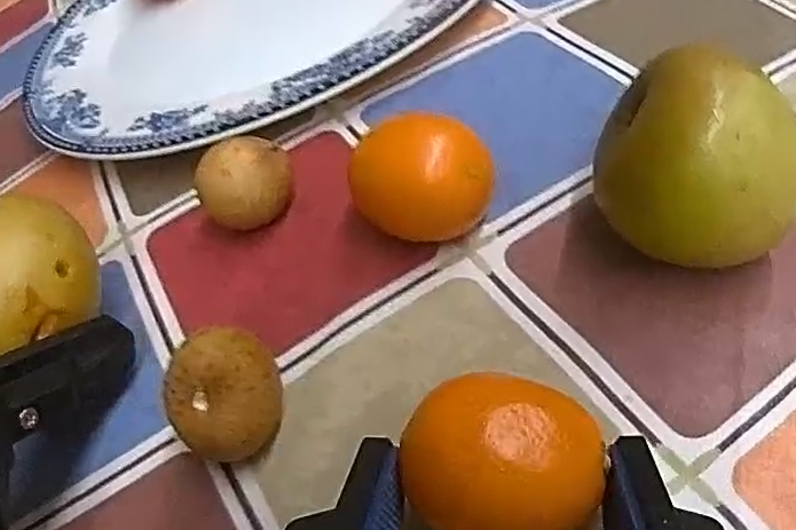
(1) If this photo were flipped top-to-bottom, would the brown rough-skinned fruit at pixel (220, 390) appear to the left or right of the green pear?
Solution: left
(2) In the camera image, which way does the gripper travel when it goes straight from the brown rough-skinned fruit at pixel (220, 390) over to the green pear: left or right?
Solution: right
